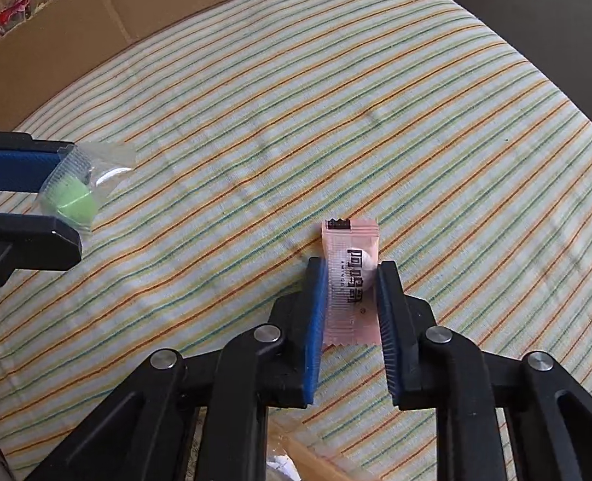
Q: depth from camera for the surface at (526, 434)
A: Approx. 51 millimetres.
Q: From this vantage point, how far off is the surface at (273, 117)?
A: Approx. 150 millimetres.
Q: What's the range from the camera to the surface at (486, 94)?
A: Approx. 146 millimetres.
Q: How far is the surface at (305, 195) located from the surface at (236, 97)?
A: Approx. 65 millimetres.
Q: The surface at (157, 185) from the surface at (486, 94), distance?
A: Approx. 173 millimetres.
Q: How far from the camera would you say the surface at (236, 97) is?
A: Approx. 156 millimetres.
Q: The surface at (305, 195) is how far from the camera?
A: Approx. 139 millimetres.
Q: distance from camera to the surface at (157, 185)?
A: Approx. 145 millimetres.
